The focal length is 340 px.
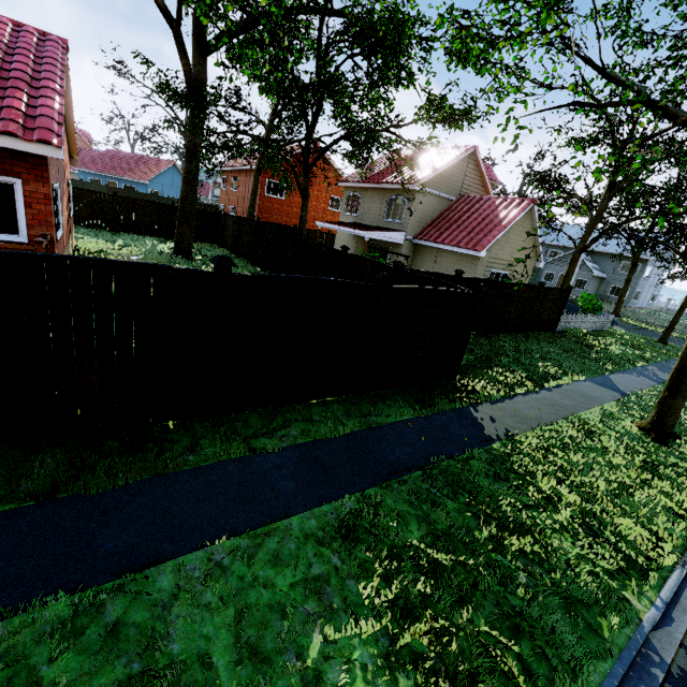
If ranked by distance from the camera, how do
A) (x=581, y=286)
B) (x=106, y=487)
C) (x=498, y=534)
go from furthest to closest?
(x=581, y=286), (x=498, y=534), (x=106, y=487)

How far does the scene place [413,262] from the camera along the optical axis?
22953 mm

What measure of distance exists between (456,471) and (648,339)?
2584cm

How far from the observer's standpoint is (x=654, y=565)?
15.3 feet

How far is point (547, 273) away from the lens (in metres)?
46.8

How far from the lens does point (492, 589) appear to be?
3840 millimetres

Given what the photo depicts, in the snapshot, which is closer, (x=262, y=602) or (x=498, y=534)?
(x=262, y=602)

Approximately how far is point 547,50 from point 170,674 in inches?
371

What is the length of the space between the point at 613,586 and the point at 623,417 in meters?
6.69

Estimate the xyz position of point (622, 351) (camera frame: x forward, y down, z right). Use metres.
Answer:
(17.39, 0.41, 14.10)

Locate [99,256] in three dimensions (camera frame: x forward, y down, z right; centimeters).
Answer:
(1477, -376, -1050)

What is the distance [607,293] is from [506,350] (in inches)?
1654

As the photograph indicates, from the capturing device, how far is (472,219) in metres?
20.6

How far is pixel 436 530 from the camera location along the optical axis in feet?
14.4

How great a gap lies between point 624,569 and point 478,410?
374 cm

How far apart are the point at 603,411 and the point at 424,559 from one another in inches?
319

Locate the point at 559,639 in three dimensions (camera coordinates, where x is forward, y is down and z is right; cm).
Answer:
(342, 294, 215)

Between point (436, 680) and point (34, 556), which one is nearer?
point (436, 680)

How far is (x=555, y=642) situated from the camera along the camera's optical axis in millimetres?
3473

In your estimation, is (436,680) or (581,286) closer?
(436,680)

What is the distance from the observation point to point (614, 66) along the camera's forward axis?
916 centimetres

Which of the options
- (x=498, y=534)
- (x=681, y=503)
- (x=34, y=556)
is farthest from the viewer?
(x=681, y=503)

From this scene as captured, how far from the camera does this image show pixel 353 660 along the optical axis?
2.96 meters
